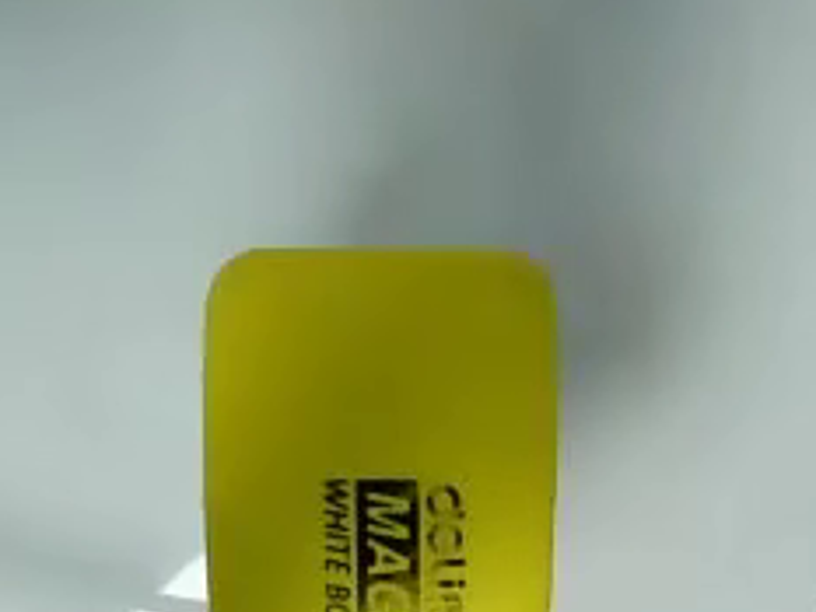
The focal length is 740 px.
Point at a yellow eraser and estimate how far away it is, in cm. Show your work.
Pixel: (379, 382)
Edge pixels: (211, 589), (548, 589)
Size in pixels = 548 - 211 = 337 px
Real size: about 4.3 cm
Distance from the camera = focal length * real size / size in pixels = 740 * 4.3 / 337 = 9.4 cm
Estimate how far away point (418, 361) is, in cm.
9.3
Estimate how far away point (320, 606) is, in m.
0.089
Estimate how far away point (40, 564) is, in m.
0.191
